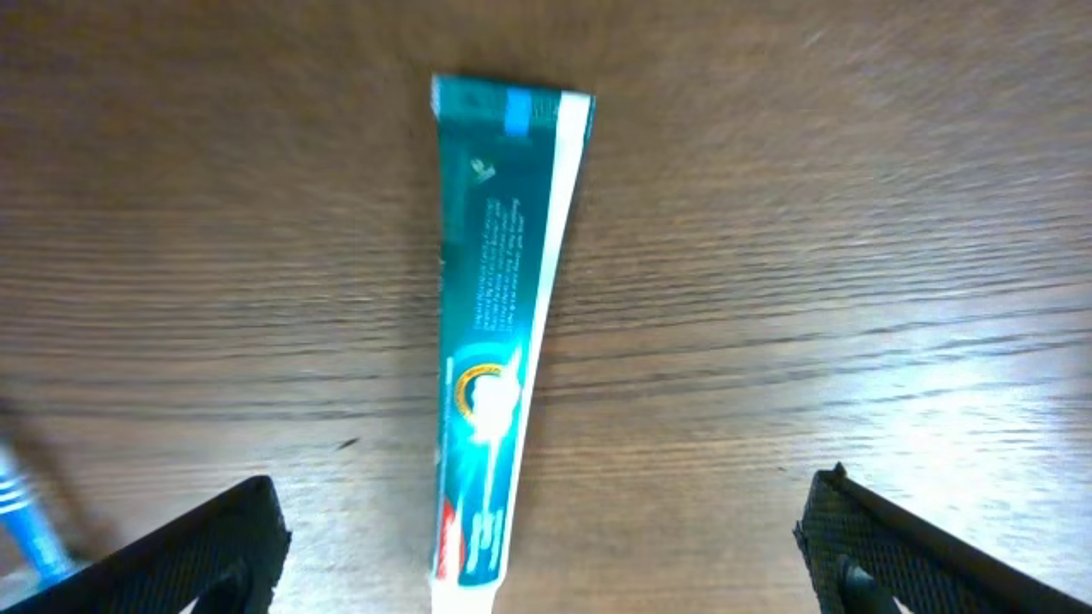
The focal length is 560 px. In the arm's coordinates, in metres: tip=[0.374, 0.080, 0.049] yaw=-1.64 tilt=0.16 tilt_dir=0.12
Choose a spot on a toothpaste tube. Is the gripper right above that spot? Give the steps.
Toothpaste tube: at (514, 128)
Where the gripper would land: (550, 370)
Gap right in the image: about -0.008 m
Gap up in the image: about 0.062 m
Image right, in the arm's axes = (cos(yaw), sin(yaw)) = (cos(-1.64), sin(-1.64)) = (-0.069, -0.998)
Image up, in the arm's axes = (-sin(yaw), cos(yaw)) = (0.998, -0.069)
Move = gap right * image right + gap up * image up = -0.008 * (-0.069, -0.998) + 0.062 * (0.998, -0.069) = (0.062, 0.004) m
New position = tip + move = (0.374, 0.080) + (0.062, 0.004) = (0.436, 0.084) m
Distance to move = sqrt(0.062^2 + 0.004^2) = 0.062 m
Lined up (within 0.02 m)? 0.062 >= 0.02, so no
